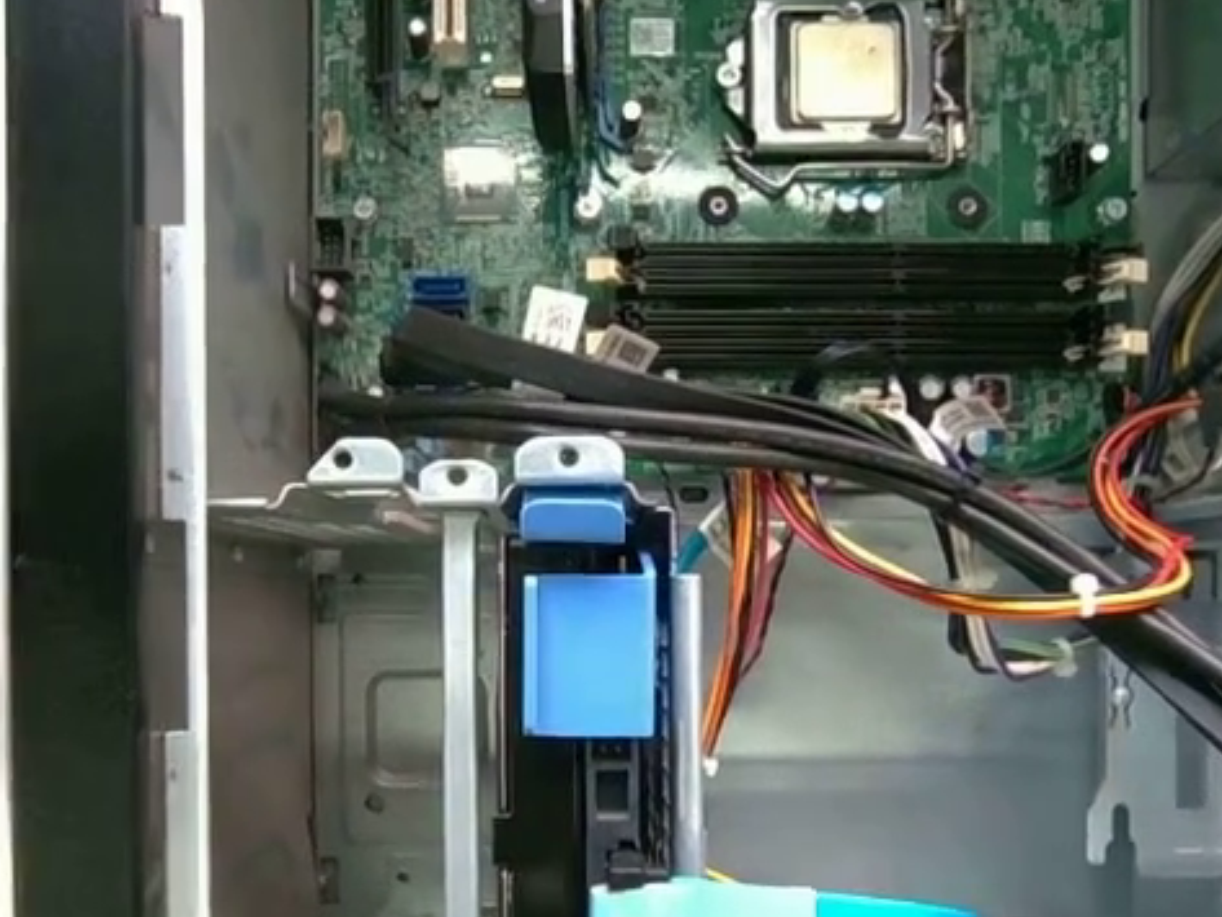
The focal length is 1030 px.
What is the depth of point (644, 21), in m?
0.306
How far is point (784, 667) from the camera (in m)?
0.323
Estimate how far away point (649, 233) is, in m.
0.304
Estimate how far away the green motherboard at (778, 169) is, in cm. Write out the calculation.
Physical span ≈ 24.6 cm
Opposite edges: (317, 179), (1133, 163)
Span in the image = √((1133 − 317)² + (179 − 163)²) = 816 px
Depth = focal length × physical span ÷ span in the image = 1030 × 24.6 ÷ 816 = 31.1 cm
